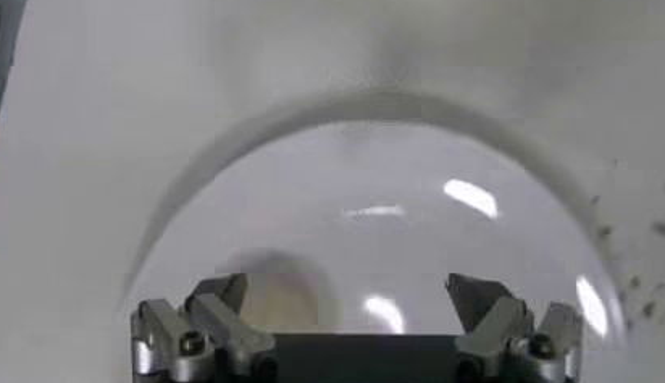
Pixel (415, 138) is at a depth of 0.326 m.
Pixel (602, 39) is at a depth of 0.360 m.
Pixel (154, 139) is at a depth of 0.340 m.
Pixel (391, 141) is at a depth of 0.327 m.
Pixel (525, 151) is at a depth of 0.357 m.
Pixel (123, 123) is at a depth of 0.339 m.
